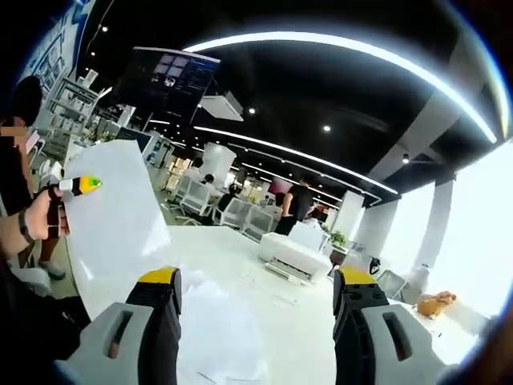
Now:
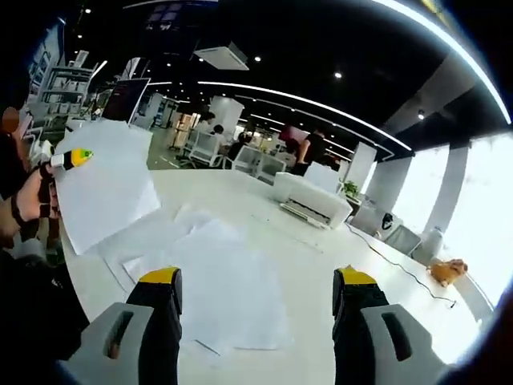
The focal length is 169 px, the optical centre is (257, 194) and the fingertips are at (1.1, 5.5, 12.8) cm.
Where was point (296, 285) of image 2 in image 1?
[276, 335]
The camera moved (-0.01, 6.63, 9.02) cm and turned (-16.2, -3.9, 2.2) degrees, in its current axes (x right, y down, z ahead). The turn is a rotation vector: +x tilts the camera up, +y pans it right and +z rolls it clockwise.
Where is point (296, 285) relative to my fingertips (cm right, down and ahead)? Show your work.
Match in image 1: (276, 335)
Lens distortion: too large to triangulate
Depth ≈ 32.4 cm
Right of the camera ≈ 8.7 cm
Down from the camera ≈ 19.7 cm
From the fingertips = (right, down, depth) − fingertips = (8.7, 19.7, 32.4) − (1.1, 5.5, 12.8) = (7.6, 14.2, 19.6) cm
Between the fingers? no
